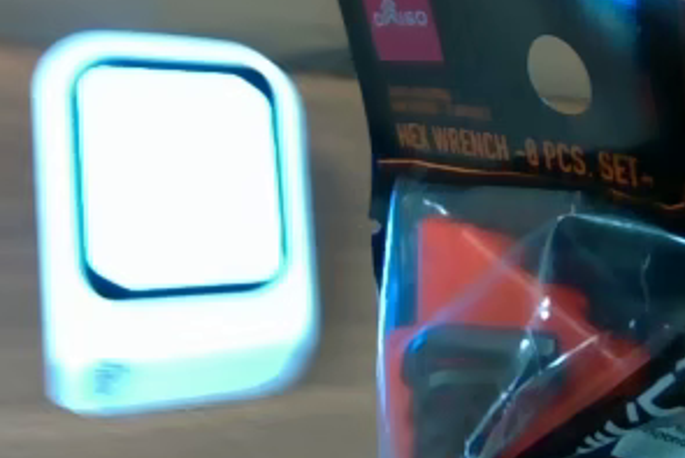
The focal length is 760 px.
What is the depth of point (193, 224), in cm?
26.6
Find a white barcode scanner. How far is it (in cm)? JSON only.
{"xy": [172, 149], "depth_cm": 26.6}
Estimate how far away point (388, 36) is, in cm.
9.8
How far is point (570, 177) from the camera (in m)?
0.100
